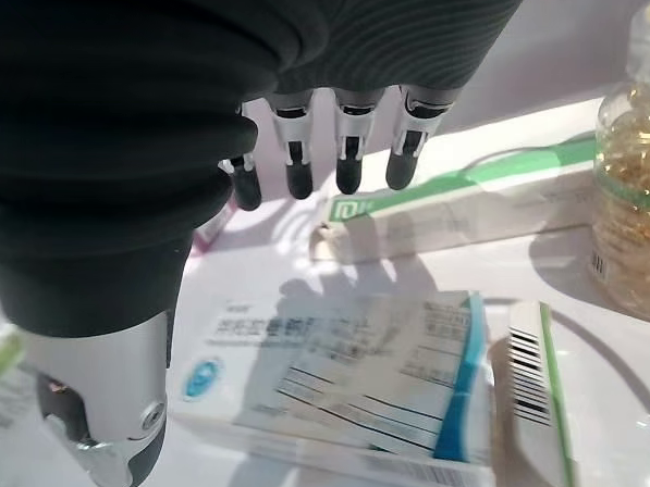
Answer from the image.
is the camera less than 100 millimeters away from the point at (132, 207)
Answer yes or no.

yes

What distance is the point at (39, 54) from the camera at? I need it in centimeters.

3.9 centimeters

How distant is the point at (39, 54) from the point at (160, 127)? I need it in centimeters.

1.5 centimeters

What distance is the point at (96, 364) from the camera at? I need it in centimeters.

6.3 centimeters

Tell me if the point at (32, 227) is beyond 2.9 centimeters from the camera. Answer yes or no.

yes

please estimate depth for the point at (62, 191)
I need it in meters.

0.049 meters

